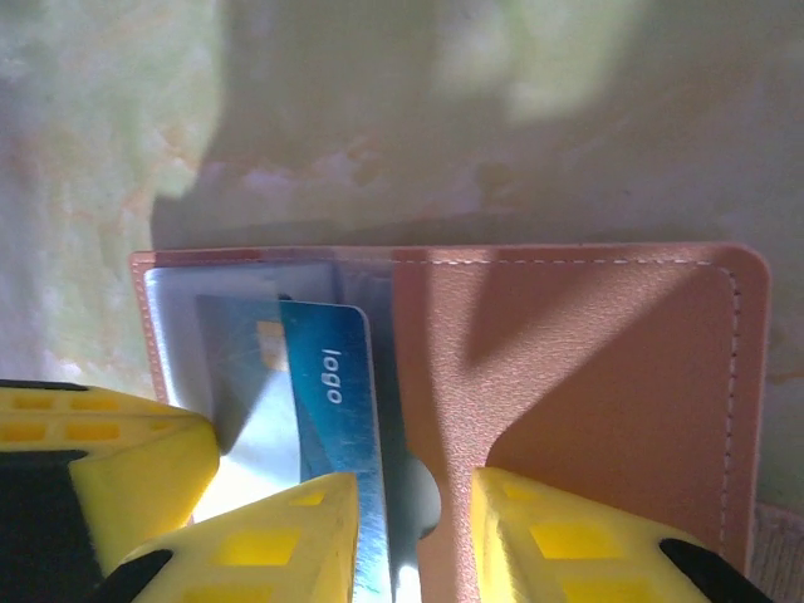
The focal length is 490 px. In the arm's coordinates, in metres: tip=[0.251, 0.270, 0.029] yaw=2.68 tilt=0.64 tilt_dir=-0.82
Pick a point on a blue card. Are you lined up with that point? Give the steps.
Blue card: at (329, 378)
Going straight down, the gripper lands at: (438, 472)
Error right in the picture ≈ -0.022 m
Error up in the picture ≈ 0.019 m
Picture right, in the arm's axes = (cos(yaw), sin(yaw)) = (cos(2.68), sin(2.68)) = (-0.895, 0.445)
Picture up, in the arm's axes = (-sin(yaw), cos(yaw)) = (-0.445, -0.895)
Move = error right × picture right + error up × picture up = -0.022 × (-0.895, 0.445) + 0.019 × (-0.445, -0.895) = (0.011, -0.027) m
Goal = tip + move = (0.251, 0.270) + (0.011, -0.027) = (0.262, 0.243) m
Length of the move = √(0.011² + (-0.027)²) = 0.029 m
Lined up (within 0.02 m)? 0.029 ≥ 0.02, so no
